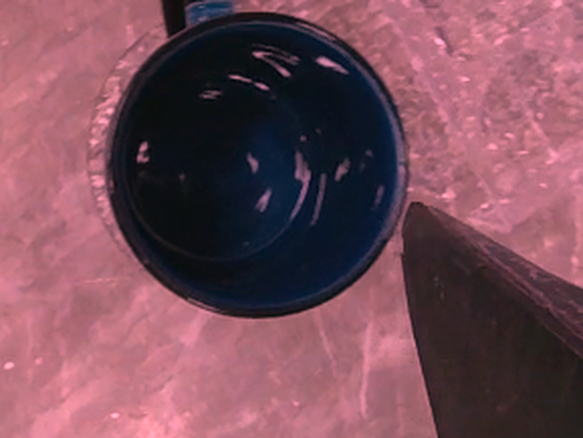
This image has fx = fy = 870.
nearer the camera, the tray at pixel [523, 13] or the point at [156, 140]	point at [156, 140]
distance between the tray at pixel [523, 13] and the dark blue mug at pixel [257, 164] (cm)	13.0
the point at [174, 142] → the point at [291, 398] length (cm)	11.2
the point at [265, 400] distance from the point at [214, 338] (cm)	3.2
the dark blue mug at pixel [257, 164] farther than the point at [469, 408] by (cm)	21.2
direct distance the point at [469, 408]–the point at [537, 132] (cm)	26.9
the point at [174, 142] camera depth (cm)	32.1
